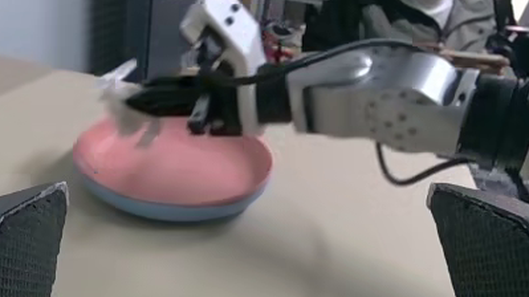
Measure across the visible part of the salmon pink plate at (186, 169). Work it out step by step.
True span ≈ 17.9 cm
Edge pixels: (78, 169), (271, 169)
Span in the image = 271 - 78 = 193 px
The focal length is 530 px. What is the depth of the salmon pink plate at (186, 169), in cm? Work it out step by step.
Distance from the camera = focal length × true span / span in the image = 530 × 17.9 / 193 = 49.2 cm
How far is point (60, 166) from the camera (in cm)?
50.6
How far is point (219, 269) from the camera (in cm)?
39.1
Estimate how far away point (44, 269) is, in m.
0.089
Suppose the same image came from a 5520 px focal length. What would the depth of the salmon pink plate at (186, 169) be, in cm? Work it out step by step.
Distance from the camera = focal length × true span / span in the image = 5520 × 17.9 / 193 = 512.0 cm
